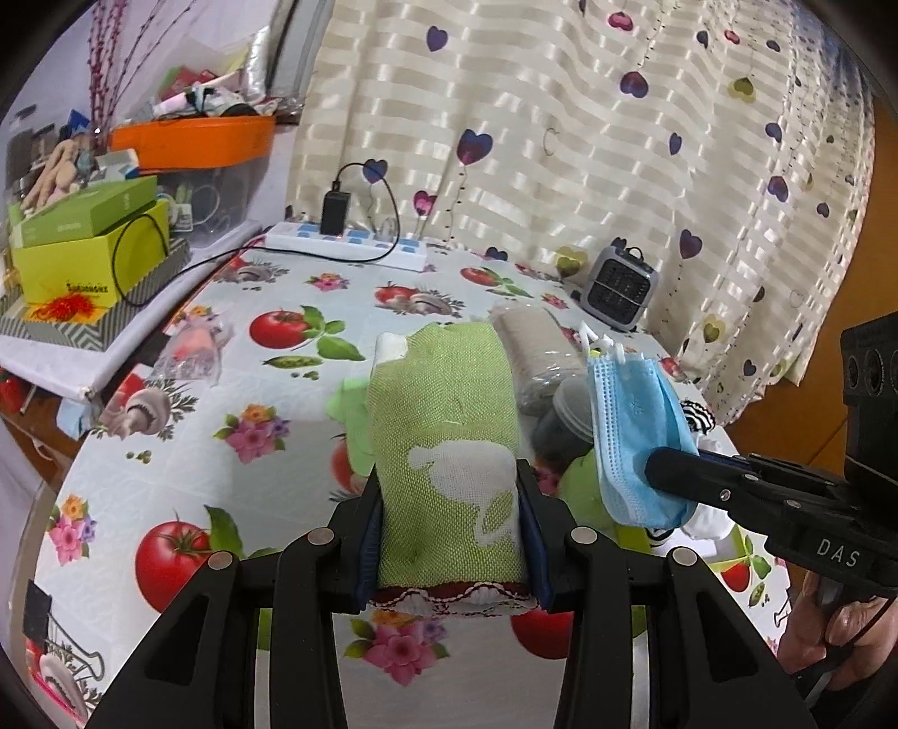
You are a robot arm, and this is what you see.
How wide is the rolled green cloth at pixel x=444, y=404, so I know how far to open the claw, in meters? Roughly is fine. Something like 0.04m.
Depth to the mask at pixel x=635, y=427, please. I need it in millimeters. The mask at pixel x=635, y=427 sits about 132mm away.
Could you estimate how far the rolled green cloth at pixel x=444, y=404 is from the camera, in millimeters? About 111mm from the camera.
